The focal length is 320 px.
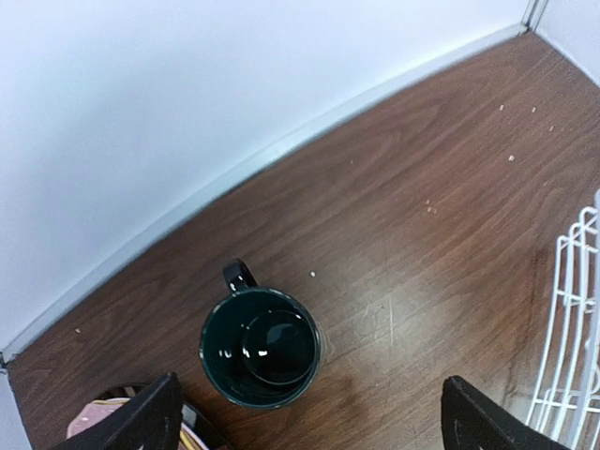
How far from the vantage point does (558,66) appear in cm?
38.0

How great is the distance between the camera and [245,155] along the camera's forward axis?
0.368 m

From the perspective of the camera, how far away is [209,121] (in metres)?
0.298

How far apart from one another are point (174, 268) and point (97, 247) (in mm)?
112

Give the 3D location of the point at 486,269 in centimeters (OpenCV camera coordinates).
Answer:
(18.3, 3.6, 28.9)

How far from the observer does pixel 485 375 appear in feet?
0.832

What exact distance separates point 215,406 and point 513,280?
1.084 feet

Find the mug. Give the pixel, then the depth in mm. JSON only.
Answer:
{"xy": [261, 347], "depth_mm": 272}

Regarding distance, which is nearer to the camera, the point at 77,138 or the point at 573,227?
the point at 77,138

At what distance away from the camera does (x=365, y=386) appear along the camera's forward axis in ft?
0.875

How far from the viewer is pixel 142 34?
186 millimetres

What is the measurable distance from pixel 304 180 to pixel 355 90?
14.9cm

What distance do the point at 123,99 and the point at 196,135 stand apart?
0.093 metres

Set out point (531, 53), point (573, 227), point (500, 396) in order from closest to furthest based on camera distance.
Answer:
point (500, 396), point (573, 227), point (531, 53)

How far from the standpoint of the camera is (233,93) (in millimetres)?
287

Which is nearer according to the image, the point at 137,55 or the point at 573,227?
the point at 137,55

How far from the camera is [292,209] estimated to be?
0.337 meters

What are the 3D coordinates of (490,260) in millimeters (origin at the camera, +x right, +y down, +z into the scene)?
(190, 26, 291)
